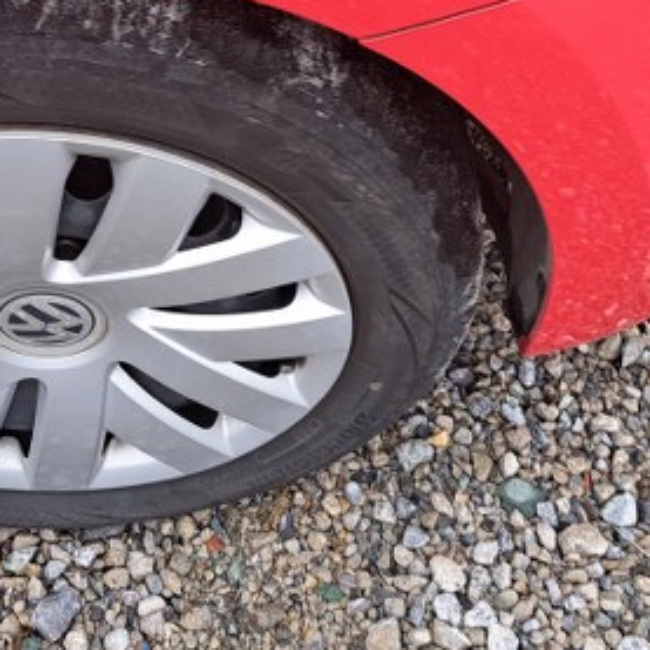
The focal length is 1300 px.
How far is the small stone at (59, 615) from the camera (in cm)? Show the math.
Endpoints: (75, 590), (38, 634)
Real size ≈ 4.4 cm
Apparent size = √((75 − 38)² + (634 − 590)²) = 57 px
Depth = focal length × real size / apparent size = 1300 × 4.4 / 57 = 100.4 cm
